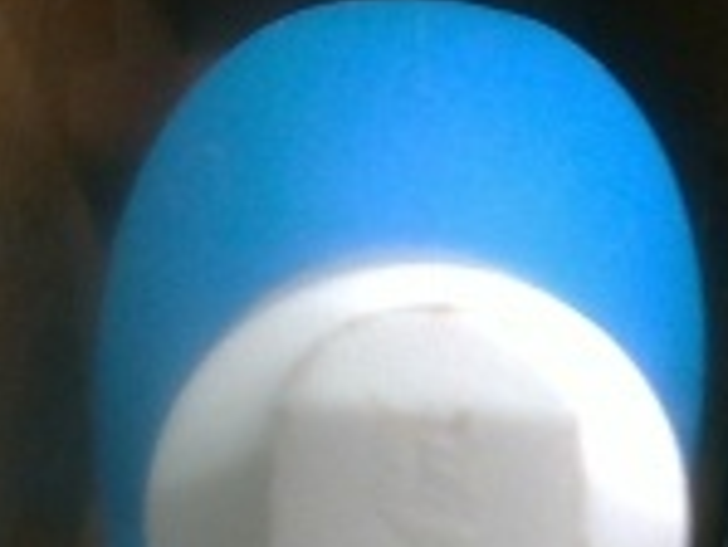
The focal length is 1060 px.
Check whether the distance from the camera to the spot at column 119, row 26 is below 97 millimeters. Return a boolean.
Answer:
False
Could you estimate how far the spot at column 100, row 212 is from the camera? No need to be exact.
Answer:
Around 17 centimeters.
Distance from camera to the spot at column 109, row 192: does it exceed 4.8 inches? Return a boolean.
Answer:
True
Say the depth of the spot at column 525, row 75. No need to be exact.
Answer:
Around 9 centimeters.
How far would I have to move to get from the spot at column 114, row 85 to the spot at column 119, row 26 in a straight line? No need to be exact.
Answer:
Around 1 centimeter.
